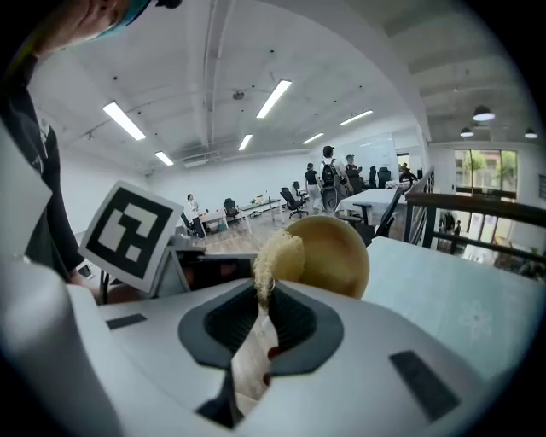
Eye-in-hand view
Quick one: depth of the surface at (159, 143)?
3062 millimetres
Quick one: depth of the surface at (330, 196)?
2147 millimetres
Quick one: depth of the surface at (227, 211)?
5099 millimetres
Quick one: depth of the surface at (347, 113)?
3555 millimetres
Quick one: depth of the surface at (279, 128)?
4541 millimetres
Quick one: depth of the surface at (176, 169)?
4411 millimetres
